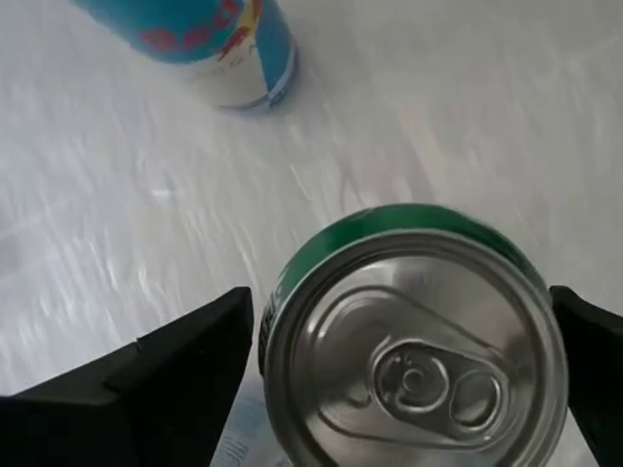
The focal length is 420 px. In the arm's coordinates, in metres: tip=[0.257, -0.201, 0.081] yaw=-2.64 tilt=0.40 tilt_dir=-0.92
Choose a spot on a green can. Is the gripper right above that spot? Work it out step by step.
Green can: at (414, 344)
Going straight down, the gripper lands at: (401, 310)
Error right in the image ~ 0.001 m
Error up in the image ~ -0.002 m
Image right, in the arm's axes = (cos(yaw), sin(yaw)) = (cos(-2.64), sin(-2.64)) = (-0.877, -0.481)
Image up, in the arm's axes = (-sin(yaw), cos(yaw)) = (0.481, -0.877)
Move = error right * image right + error up * image up = 0.001 * (-0.877, -0.481) + (-0.002) * (0.481, -0.877) = (-0.002, 0.001) m
Target = tip + move = (0.257, -0.201) + (-0.002, 0.001) = (0.255, -0.200) m
Distance to move = sqrt((-0.002)**2 + 0.001**2) = 0.002 m
Lined up (within 0.02 m)? 0.002 < 0.02, so yes
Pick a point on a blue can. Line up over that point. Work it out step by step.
Blue can: at (204, 46)
Going straight down, the gripper lands at: (401, 310)
Error right in the image ~ -0.062 m
Error up in the image ~ 0.081 m
Image right, in the arm's axes = (cos(yaw), sin(yaw)) = (cos(-2.64), sin(-2.64)) = (-0.877, -0.481)
Image up, in the arm's axes = (-sin(yaw), cos(yaw)) = (0.481, -0.877)
Move = error right * image right + error up * image up = -0.062 * (-0.877, -0.481) + 0.081 * (0.481, -0.877) = (0.093, -0.041) m
Target = tip + move = (0.257, -0.201) + (0.093, -0.041) = (0.350, -0.242) m
Distance to move = sqrt(0.093**2 + (-0.041)**2) = 0.102 m
Lined up before the move (within 0.02 m)? 0.102 >= 0.02, so no
